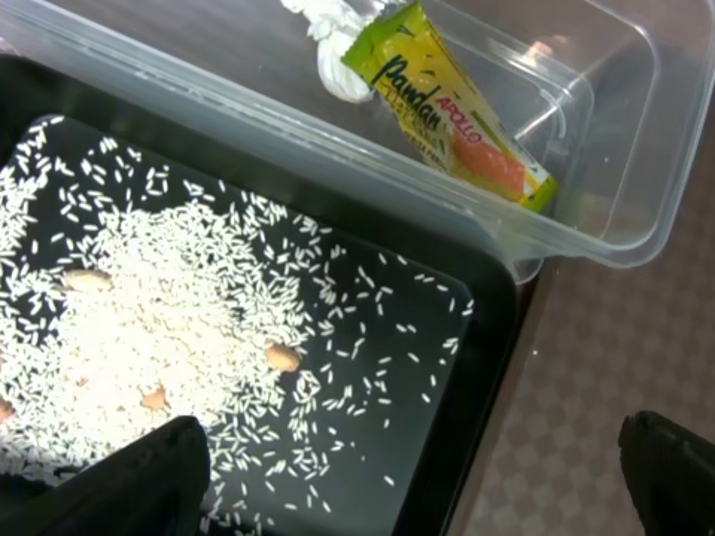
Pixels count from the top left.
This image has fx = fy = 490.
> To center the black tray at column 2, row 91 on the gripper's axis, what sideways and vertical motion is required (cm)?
Left by 18cm and up by 5cm.
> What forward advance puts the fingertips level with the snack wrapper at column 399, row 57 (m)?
0.18m.
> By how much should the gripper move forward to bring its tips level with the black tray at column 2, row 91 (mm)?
159mm.
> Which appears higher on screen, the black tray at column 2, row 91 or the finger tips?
The black tray at column 2, row 91.
